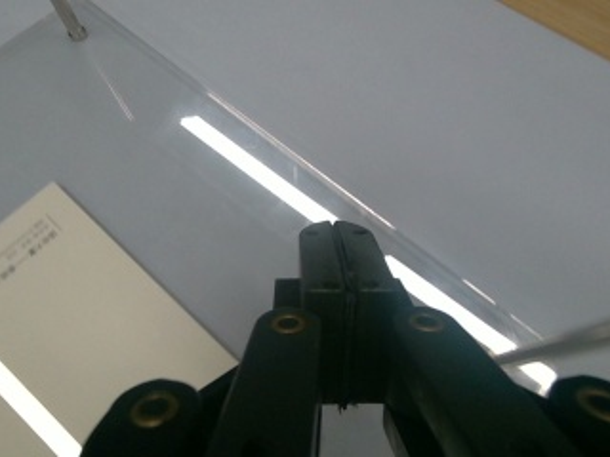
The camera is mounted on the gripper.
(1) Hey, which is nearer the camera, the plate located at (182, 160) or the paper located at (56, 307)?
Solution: the paper
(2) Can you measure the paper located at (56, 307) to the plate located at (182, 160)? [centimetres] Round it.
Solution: around 7 centimetres
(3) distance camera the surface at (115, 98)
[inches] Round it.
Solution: around 7 inches
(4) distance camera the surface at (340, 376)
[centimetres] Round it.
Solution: around 8 centimetres
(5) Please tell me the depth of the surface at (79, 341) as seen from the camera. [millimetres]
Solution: around 132 millimetres
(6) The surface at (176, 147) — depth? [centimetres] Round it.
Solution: around 16 centimetres
